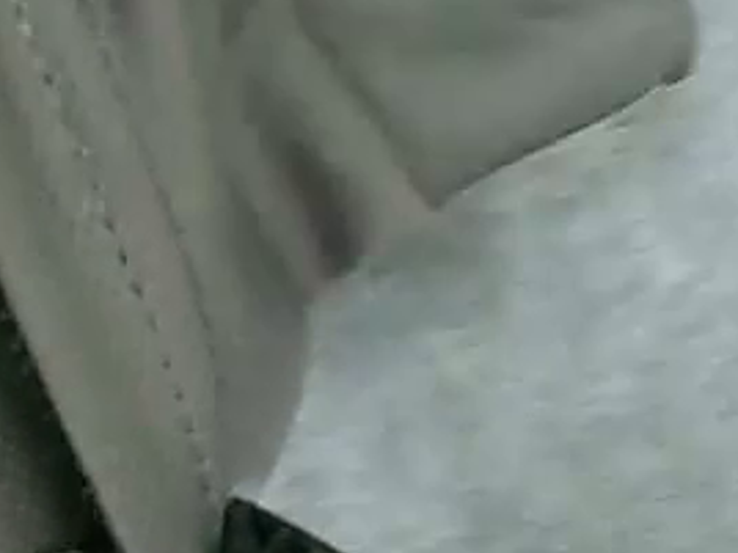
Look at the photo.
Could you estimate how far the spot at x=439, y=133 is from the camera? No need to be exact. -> 0.26 m
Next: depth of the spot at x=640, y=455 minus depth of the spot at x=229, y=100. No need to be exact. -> 0.07 m
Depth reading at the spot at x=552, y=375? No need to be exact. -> 0.30 m
